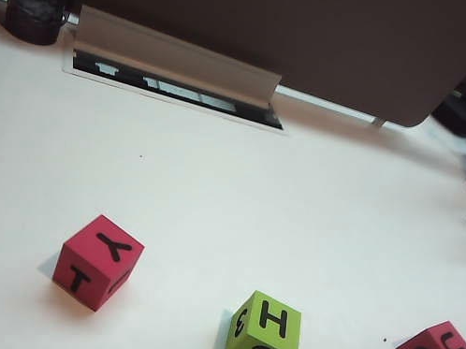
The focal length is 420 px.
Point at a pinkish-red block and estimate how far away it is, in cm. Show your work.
Position in the image: (98, 258)
Opposite edges: (71, 293), (121, 229)
Span in the image = sqrt((121 - 71)^2 + (293 - 229)^2) = 81 px
True span: about 7.0 cm
Depth = focal length * true span / span in the image = 420 * 7.0 / 81 = 36.3 cm
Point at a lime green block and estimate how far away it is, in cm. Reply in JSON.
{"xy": [262, 342], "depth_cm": 36.6}
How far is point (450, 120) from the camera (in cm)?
123.4
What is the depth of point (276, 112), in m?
0.82
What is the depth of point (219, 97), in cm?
75.7
